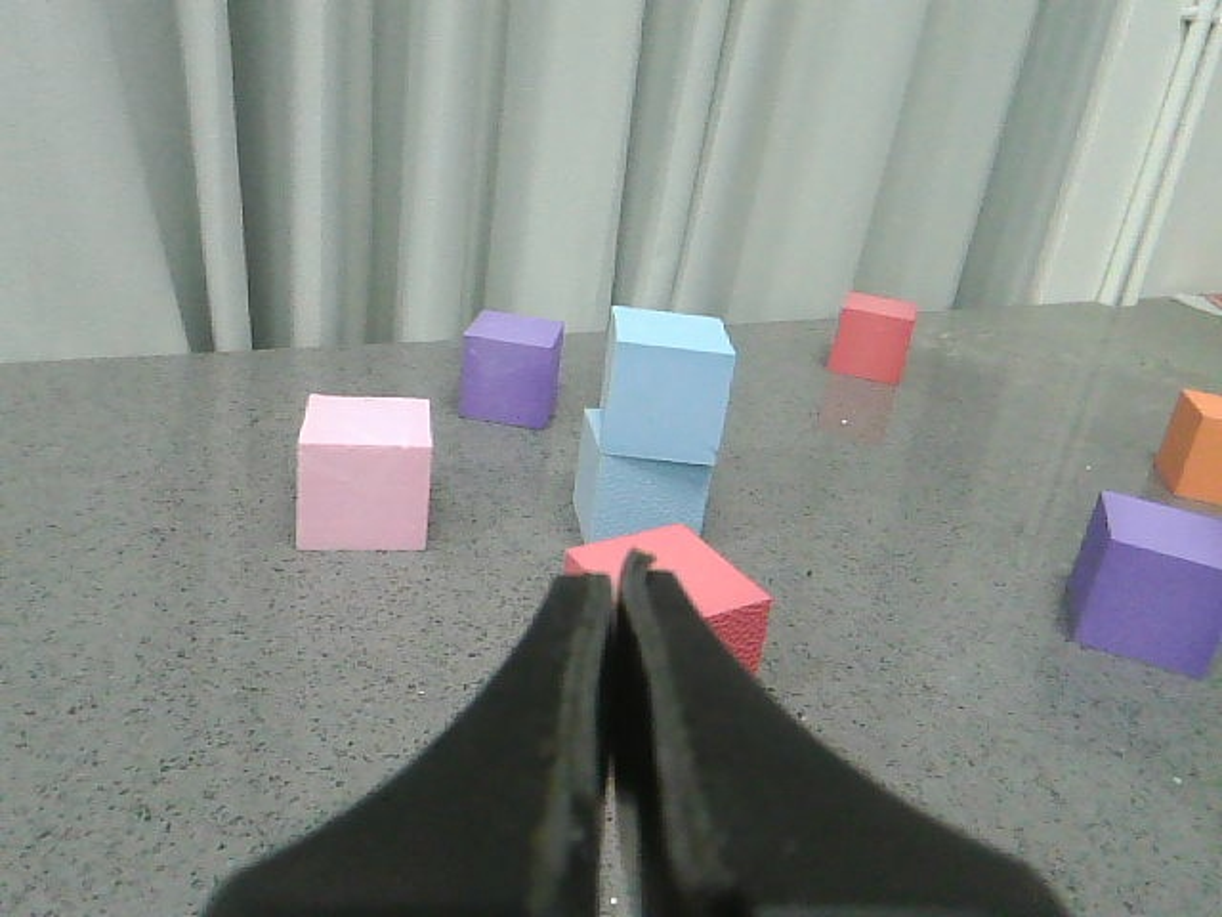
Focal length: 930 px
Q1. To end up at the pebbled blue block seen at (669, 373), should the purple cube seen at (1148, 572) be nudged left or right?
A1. left

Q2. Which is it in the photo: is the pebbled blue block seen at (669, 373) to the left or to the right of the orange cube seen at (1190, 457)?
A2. left

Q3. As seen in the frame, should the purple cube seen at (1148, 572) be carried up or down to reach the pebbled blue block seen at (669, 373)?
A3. up

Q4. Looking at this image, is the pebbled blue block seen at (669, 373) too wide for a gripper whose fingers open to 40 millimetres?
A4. Yes.

